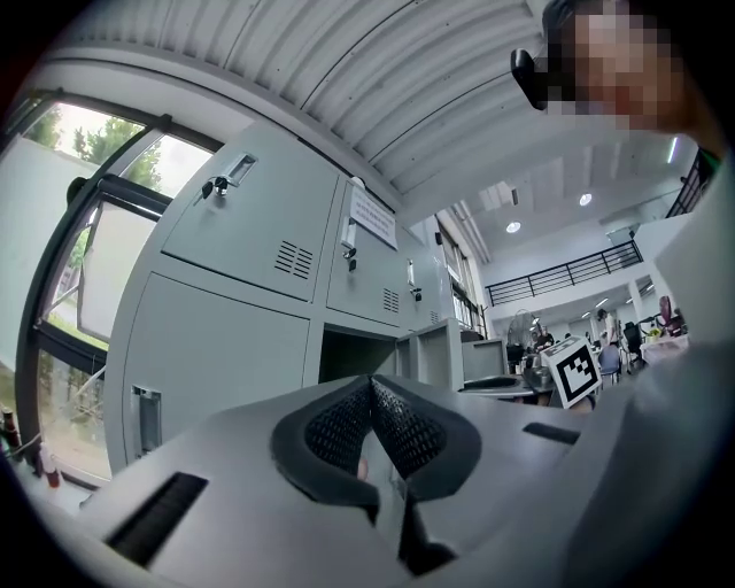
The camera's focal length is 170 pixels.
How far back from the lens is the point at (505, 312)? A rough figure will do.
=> 198 in
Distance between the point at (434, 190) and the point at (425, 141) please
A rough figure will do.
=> 17 in
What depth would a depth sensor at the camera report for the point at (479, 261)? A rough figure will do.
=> 227 in
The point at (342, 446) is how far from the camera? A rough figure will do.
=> 3 in
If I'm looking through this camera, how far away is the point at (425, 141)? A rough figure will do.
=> 45 in
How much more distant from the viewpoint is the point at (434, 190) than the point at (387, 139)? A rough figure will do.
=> 10 in
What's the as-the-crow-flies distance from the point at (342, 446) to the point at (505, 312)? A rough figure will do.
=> 273 in
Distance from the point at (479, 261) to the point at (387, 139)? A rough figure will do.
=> 240 in
